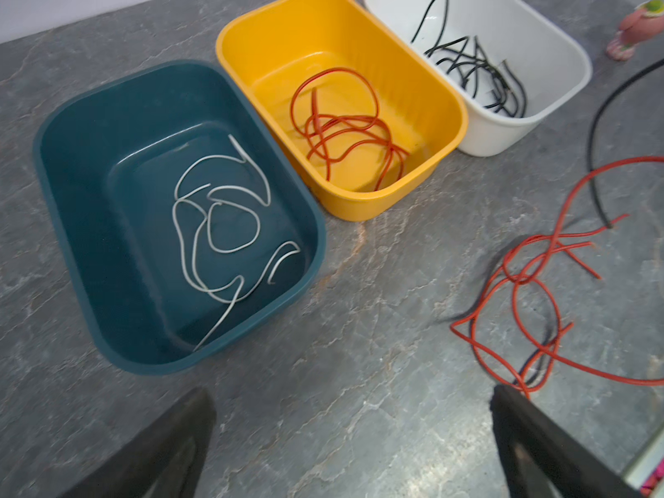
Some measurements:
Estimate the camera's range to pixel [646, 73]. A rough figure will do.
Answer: 37cm
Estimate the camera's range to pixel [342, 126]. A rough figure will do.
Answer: 32cm
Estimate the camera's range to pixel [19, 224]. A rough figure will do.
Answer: 28cm
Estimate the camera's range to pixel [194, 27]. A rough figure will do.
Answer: 39cm
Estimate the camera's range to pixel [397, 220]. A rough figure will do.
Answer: 29cm
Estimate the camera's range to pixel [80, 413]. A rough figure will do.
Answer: 23cm
